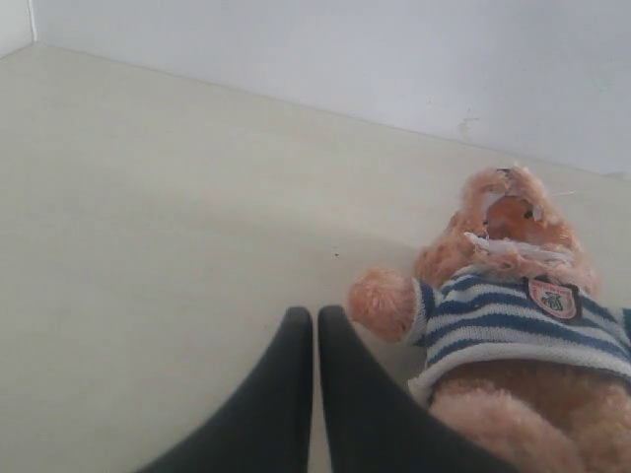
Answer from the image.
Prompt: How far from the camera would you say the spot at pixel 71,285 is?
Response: 0.340 meters

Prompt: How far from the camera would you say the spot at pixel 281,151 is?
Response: 0.561 meters

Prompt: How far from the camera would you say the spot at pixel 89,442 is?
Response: 0.257 meters

